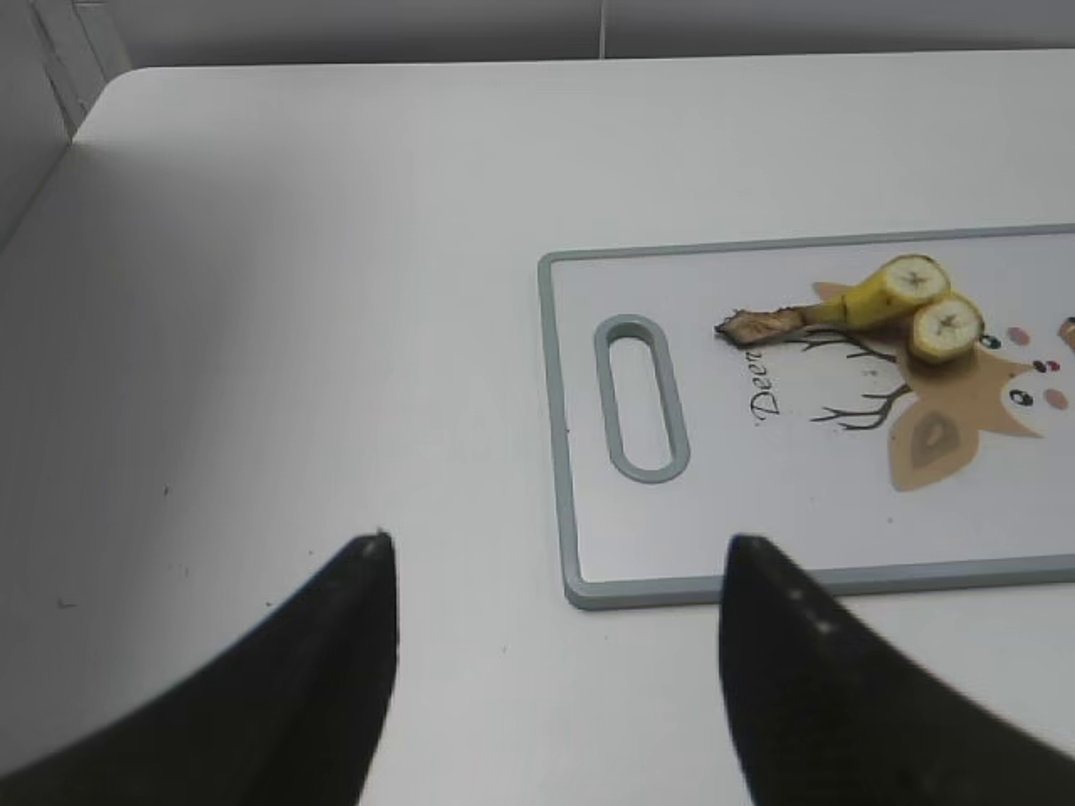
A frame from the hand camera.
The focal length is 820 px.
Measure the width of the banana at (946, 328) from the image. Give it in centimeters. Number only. 4.0
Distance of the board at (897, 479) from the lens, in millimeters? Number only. 395
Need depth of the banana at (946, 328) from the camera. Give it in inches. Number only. 16.7
